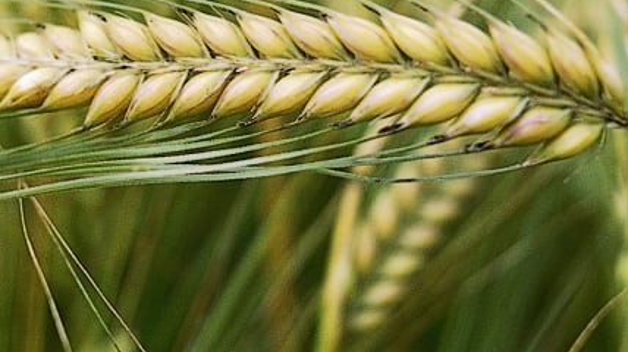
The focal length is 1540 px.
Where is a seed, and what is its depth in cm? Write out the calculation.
Position in the image: (437, 104)
Endpoints: (391, 128), (479, 85)
Apparent size = √((479 − 391)² + (128 − 85)²) = 98 px
Physical size ≈ 1.0 cm
Distance = focal length × physical size / apparent size = 1540 × 1.0 / 98 = 15.7 cm
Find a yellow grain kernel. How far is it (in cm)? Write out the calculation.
Position in the image: (484, 115)
Endpoints: (436, 137), (524, 99)
Apparent size = √((524 − 436)² + (137 − 99)²) = 96 px
Physical size ≈ 1.0 cm
Distance = focal length × physical size / apparent size = 1540 × 1.0 / 96 = 16.0 cm
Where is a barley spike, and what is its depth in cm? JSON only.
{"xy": [288, 75], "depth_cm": 16.8}
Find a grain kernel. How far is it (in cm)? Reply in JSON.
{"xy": [339, 94], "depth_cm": 16.4}
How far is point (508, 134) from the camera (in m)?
0.159
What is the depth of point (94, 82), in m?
0.167
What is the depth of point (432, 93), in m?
0.164
